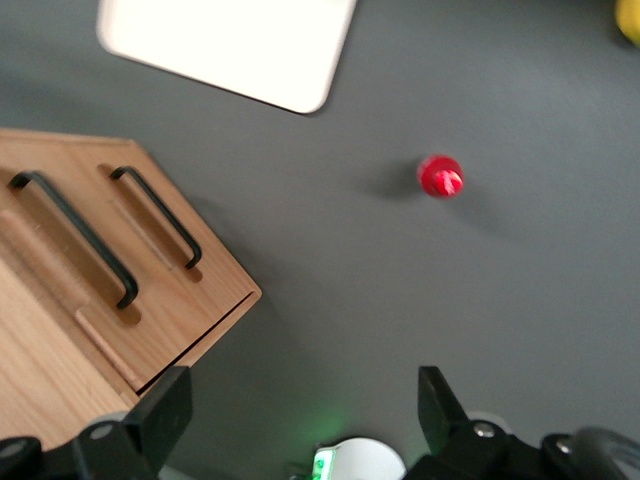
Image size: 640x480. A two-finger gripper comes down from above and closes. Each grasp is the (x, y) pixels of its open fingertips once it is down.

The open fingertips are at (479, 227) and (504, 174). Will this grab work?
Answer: No

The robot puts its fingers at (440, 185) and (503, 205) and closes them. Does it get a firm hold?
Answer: No

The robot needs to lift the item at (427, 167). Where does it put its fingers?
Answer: [[413, 179], [471, 193]]

